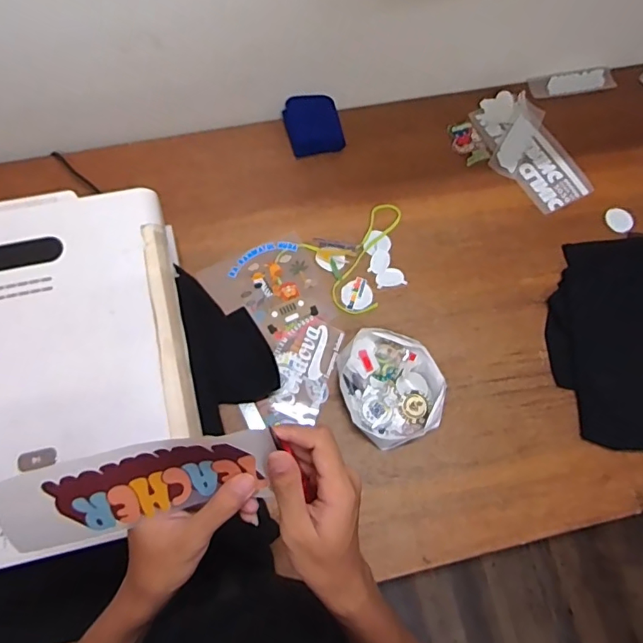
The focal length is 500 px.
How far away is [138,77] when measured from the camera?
93.1 cm

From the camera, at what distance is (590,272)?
3.099ft

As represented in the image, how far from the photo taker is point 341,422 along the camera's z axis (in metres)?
0.86

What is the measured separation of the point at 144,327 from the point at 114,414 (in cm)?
12.8

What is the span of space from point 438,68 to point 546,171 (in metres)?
0.31

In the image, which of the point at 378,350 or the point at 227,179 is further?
the point at 227,179

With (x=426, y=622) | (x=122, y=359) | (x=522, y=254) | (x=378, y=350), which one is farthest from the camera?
(x=426, y=622)

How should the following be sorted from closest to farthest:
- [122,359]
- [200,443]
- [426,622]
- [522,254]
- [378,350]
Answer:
[200,443], [122,359], [378,350], [522,254], [426,622]

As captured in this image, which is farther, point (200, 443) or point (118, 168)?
point (118, 168)

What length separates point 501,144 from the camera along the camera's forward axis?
1.08 m

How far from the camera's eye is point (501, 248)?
39.00 inches

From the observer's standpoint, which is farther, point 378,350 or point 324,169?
point 324,169

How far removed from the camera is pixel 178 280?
76.8 centimetres

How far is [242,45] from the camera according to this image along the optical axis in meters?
0.94

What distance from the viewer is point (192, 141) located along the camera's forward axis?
1055 millimetres

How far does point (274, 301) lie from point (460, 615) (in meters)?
1.18

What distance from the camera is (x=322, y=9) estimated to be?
92.8 centimetres

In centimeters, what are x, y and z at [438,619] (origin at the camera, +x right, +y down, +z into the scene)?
(35.3, 90.2, 148.0)

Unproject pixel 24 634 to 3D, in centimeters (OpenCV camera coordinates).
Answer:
(-43.0, 45.2, 68.3)

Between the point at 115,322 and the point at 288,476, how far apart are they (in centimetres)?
47.5

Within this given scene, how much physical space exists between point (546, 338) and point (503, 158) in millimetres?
394

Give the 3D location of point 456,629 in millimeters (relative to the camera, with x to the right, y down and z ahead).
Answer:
(400, 915, 1452)

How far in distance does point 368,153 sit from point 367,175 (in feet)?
0.18
